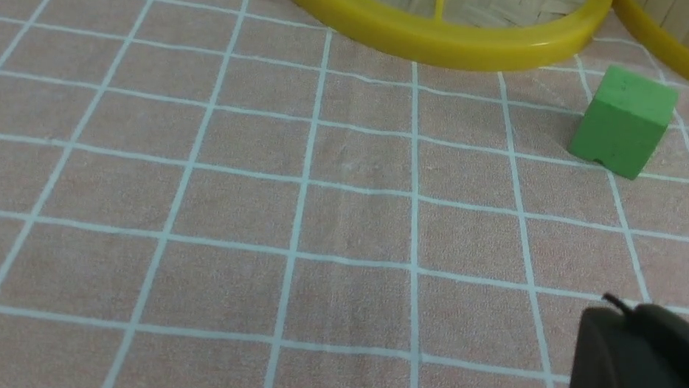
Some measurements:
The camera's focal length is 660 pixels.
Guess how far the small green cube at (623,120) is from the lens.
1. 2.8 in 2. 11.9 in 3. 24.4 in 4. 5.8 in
2
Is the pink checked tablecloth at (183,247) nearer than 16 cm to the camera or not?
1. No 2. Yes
1
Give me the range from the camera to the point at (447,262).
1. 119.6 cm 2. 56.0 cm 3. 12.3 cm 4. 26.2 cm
4
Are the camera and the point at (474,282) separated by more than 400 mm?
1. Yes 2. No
2
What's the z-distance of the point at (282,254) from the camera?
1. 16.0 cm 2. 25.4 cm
2
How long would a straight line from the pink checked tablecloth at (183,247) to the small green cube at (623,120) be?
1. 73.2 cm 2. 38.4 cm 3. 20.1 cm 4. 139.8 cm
3
